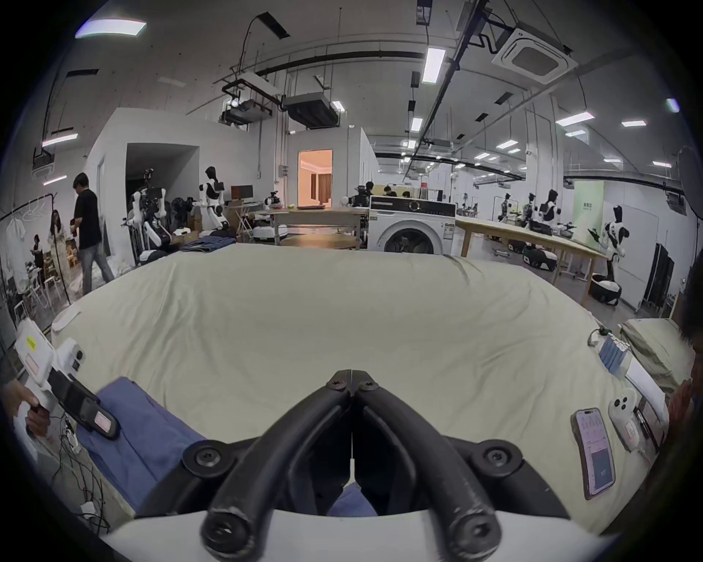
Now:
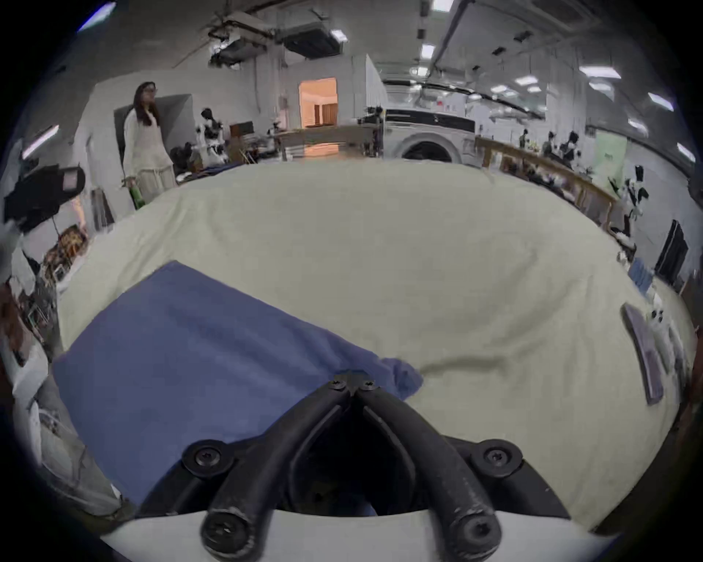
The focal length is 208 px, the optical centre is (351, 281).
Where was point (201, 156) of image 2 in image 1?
[201, 213]
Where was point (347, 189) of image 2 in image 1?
[322, 314]
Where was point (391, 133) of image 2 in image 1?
[376, 221]
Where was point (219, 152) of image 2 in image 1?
[218, 213]
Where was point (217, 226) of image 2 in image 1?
[208, 342]
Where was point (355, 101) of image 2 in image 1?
[348, 173]
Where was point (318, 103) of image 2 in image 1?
[315, 172]
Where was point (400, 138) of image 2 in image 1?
[384, 226]
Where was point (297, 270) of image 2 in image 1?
[272, 415]
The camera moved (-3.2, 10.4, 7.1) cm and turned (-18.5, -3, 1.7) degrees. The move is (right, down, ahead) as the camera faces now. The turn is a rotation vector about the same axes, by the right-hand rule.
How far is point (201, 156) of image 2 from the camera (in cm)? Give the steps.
Match in image 1: (201, 213)
Lens distortion: too large to triangulate
Estimated depth ≈ 334.6 cm
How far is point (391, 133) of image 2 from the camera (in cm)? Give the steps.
Match in image 1: (376, 221)
Lens distortion: too large to triangulate
Estimated depth ≈ 106.5 cm
